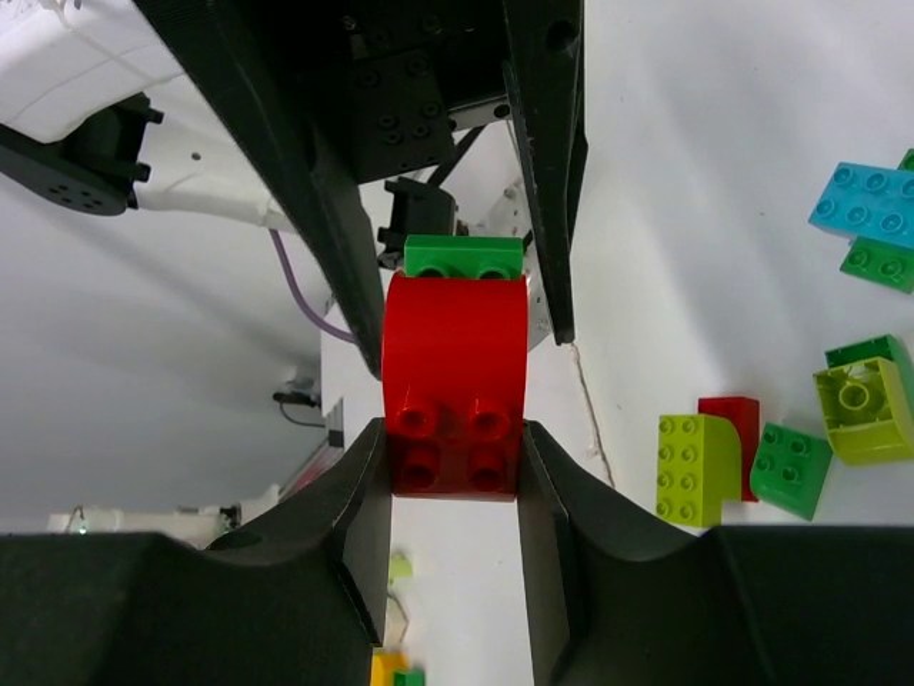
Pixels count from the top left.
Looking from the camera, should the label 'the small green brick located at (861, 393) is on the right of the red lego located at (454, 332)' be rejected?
no
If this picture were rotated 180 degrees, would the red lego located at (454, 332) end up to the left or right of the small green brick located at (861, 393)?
right
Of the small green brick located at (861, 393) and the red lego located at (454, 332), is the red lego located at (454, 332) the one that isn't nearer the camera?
no
